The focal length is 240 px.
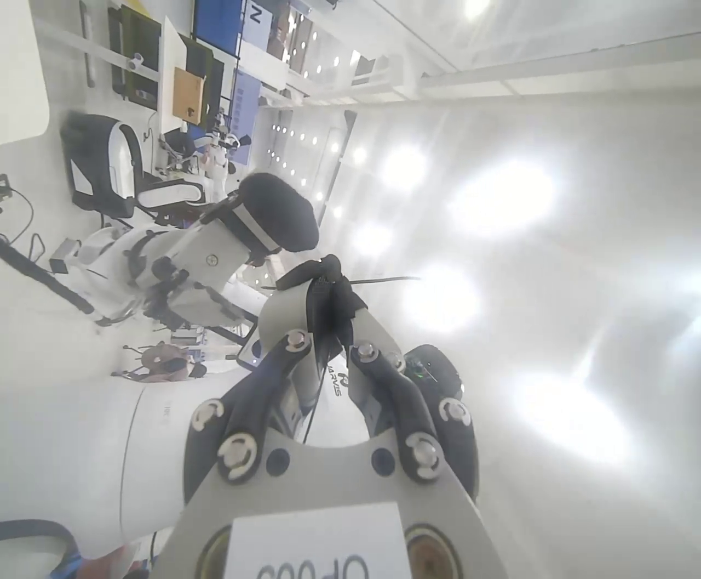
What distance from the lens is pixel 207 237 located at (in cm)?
19.9

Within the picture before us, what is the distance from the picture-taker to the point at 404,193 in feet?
11.38

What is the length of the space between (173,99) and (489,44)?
285.7cm

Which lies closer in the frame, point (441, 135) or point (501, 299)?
point (501, 299)

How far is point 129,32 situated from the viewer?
1.88 metres

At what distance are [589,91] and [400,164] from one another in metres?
2.05

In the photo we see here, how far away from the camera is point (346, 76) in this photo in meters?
4.56

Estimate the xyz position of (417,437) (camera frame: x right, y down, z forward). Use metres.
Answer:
(0.022, 0.042, 0.069)

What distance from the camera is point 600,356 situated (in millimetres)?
1637

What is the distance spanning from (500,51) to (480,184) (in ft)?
3.97

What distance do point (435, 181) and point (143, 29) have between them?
9.878 ft

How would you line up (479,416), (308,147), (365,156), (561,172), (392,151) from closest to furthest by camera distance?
(561,172) < (479,416) < (392,151) < (365,156) < (308,147)

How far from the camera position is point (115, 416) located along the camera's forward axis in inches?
11.99

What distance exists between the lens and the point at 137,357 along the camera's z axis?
328.0cm

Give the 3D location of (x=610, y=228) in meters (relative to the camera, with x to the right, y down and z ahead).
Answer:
(1.853, -0.403, 1.658)

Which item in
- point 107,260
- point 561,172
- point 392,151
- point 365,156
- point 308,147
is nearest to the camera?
point 107,260

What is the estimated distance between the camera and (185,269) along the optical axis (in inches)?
7.69

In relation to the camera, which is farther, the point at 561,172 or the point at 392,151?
the point at 392,151

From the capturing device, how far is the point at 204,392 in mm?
352

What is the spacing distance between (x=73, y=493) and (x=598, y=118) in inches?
119.09

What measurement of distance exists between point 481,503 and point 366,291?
112.23 inches

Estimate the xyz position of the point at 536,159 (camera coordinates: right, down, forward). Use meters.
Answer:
(1.696, -1.088, 2.081)

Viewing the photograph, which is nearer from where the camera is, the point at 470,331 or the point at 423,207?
the point at 470,331
